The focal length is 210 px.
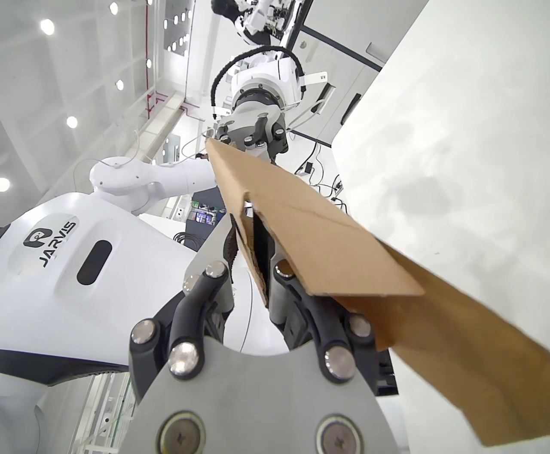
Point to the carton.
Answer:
(309, 240)

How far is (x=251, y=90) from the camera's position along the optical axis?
25.0 centimetres

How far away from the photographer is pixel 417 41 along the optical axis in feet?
1.305

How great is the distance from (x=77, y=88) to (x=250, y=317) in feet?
20.368

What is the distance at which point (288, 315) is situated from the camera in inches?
3.19

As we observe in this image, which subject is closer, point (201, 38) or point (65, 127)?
point (65, 127)

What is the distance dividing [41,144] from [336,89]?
213.07 inches

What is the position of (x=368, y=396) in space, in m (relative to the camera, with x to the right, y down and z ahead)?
(0.027, 0.046, 0.052)

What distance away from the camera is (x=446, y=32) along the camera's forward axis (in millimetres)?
331

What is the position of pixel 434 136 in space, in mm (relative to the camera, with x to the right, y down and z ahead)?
(282, -144, 324)

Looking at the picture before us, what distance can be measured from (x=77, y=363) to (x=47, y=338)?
0.191 ft

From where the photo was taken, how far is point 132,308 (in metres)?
0.297

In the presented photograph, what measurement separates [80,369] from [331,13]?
3.394 feet

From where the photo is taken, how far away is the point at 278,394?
5.3 cm

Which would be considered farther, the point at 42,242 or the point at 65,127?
the point at 65,127

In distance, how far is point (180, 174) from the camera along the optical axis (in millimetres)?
508

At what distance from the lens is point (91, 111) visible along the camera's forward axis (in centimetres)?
468.4

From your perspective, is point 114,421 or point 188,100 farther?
point 188,100
